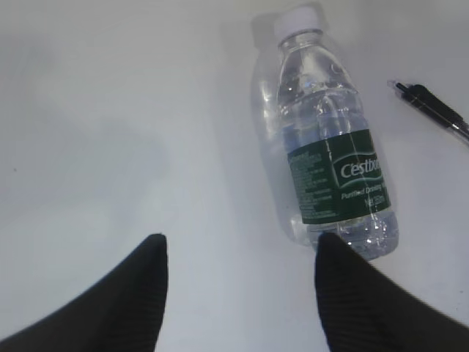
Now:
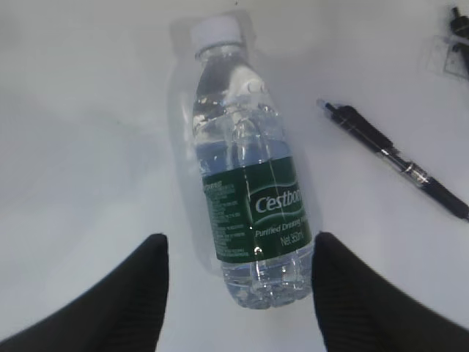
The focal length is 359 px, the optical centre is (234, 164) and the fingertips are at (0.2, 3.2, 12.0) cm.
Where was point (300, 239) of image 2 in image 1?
[382, 202]
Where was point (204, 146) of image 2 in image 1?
[289, 124]
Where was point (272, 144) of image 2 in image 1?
[352, 117]
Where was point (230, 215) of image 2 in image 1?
[317, 181]
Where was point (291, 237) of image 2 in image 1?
[374, 199]
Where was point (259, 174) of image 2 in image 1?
[341, 144]
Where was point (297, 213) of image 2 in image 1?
[378, 178]
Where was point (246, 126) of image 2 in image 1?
[327, 103]
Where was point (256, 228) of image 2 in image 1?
[341, 191]
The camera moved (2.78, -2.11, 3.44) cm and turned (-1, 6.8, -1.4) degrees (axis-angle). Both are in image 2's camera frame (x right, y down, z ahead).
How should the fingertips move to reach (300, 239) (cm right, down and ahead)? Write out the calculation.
In image 1: (382, 202)
Lens distortion: small
Corrected for the turn = (382, 202) rotated by (1, -6.8, 1.4) degrees = (333, 197)
Parallax in y = 197 - 239 = -42 px
Pixels from centre = 197 - 164 = 33 px
Depth = (focal length * move down - pixels from centre * move ahead) / parallax = (359 * (-2.11) - 33 * 3.44) / (-42) = (-757.49 - 113.52) / (-42) = -871.01 / (-42) = 20.7 cm
Right of the camera = (x - centre x) * depth / focal length = (300 - 234) * 20.7 / 359 = 3.8 cm
Down from the camera = (y - centre y) * depth / focal length = (239 - 164) * 20.7 / 359 = 4.3 cm
From the fingertips = (right, down, depth) - fingertips = (3.8, 4.3, 20.7) - (0.2, 3.2, 12.0) = (3.6, 1.1, 8.7) cm
Between the fingers? no
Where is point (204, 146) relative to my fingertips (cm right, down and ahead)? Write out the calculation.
In image 1: (289, 124)
Lens distortion: small
Corrected for the turn = (289, 124) rotated by (1, -6.8, 1.4) degrees = (247, 119)
Parallax in x = 247 - 204 = 43 px
Pixels from centre = 247 - 234 = 13 px
Depth = (focal length * move right - pixels from centre * move ahead) / parallax = (359 * 2.78 - 13 * 3.44) / 43 = (998.02 - 44.72) / 43 = 953.3 / 43 = 22.2 cm
Right of the camera = (x - centre x) * depth / focal length = (204 - 234) * 22.2 / 359 = -1.9 cm
Down from the camera = (y - centre y) * depth / focal length = (146 - 164) * 22.2 / 359 = -1.1 cm
From the fingertips = (right, down, depth) - fingertips = (-1.9, -1.1, 22.2) - (0.2, 3.2, 12.0) = (-2.1, -4.3, 10.2) cm
Between the fingers? no
